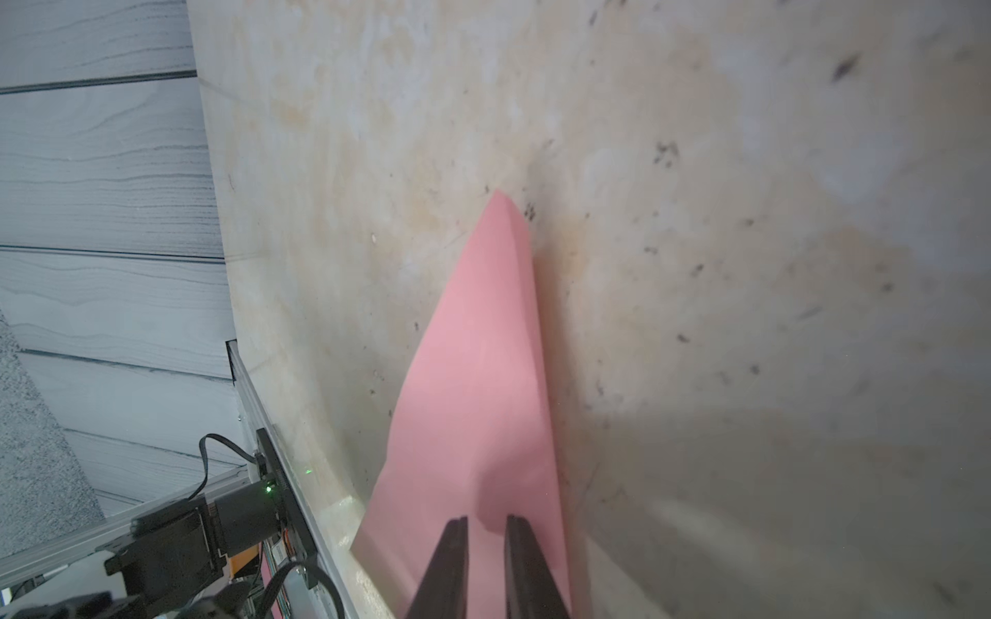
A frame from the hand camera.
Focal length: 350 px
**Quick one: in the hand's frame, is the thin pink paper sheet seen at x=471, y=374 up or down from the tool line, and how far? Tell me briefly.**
Around 28 millimeters up, I think.

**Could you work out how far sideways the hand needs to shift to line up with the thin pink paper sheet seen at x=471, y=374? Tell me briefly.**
I'd say 6 millimeters left.

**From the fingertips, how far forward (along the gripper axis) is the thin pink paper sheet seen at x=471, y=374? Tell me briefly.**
26 millimeters from the fingertips.

